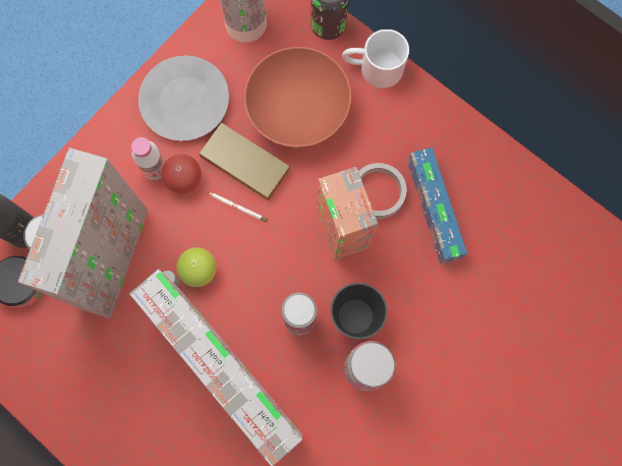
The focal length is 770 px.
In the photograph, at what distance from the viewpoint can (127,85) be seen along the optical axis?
1.370 m

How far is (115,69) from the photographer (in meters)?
2.216

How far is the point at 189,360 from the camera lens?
3.515 feet

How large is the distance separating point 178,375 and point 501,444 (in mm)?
531

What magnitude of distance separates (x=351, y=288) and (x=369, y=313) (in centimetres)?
7.7

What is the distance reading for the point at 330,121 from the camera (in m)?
1.339

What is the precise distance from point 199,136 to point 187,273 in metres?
0.251

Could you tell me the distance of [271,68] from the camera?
52.70 inches

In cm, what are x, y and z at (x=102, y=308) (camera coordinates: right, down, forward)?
(-33.4, 12.1, 121.5)

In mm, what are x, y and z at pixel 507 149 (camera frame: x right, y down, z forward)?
(341, -146, 1350)

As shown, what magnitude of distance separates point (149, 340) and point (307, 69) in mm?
543

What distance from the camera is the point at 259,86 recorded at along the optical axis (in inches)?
52.65

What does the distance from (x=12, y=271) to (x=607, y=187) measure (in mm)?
1075

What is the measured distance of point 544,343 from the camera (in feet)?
4.188

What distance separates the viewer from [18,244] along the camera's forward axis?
50.25 inches

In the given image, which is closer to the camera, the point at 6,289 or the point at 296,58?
the point at 6,289

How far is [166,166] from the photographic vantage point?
1279mm

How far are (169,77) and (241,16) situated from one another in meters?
0.176

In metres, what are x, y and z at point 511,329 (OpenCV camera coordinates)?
(0.330, 0.158, 1.281)
